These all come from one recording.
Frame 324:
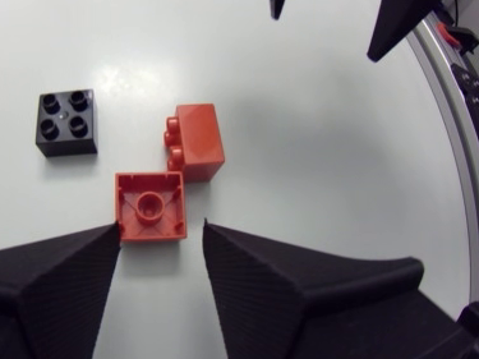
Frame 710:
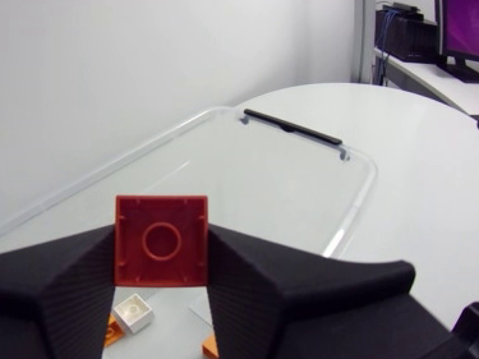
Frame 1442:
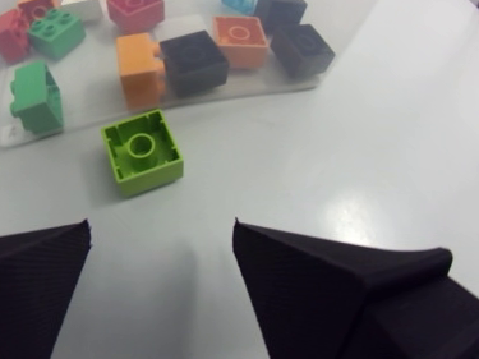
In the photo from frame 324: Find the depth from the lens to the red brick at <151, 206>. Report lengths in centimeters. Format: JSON {"value_cm": 13.0}
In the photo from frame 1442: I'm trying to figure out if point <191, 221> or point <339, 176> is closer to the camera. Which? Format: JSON {"value": "point <191, 221>"}
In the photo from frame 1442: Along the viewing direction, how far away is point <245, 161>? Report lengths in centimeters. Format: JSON {"value_cm": 15.8}
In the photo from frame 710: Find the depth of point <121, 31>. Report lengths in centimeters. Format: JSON {"value_cm": 41.0}
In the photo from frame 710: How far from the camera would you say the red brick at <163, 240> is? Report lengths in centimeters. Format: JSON {"value_cm": 9.5}
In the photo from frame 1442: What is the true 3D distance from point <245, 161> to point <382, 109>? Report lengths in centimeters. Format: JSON {"value_cm": 12.0}
